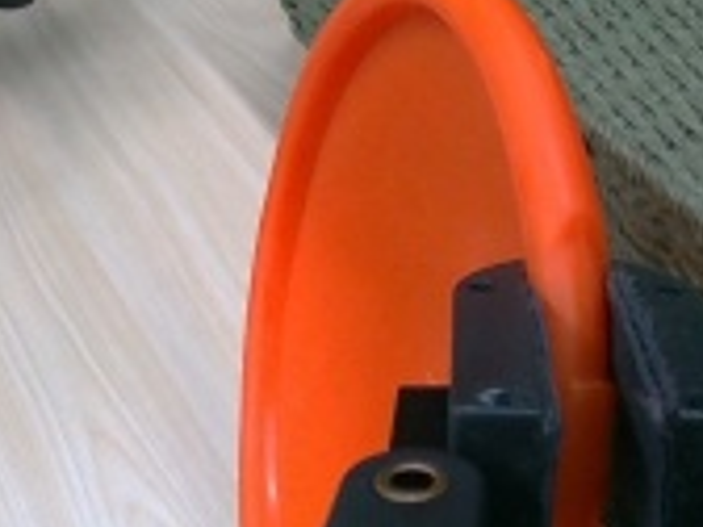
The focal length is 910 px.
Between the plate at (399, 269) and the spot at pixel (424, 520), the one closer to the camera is the spot at pixel (424, 520).
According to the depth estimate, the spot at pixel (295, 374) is 10.3 in from the camera.
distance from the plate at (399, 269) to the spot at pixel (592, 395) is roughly 5.1 in
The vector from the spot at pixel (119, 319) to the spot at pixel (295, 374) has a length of 6.8 in.
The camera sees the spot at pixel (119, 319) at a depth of 16.3 in.
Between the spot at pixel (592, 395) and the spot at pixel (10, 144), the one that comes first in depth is the spot at pixel (592, 395).
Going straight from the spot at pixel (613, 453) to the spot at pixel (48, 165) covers 17.2 in.
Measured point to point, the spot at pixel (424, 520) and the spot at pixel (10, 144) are 18.8 in apart.
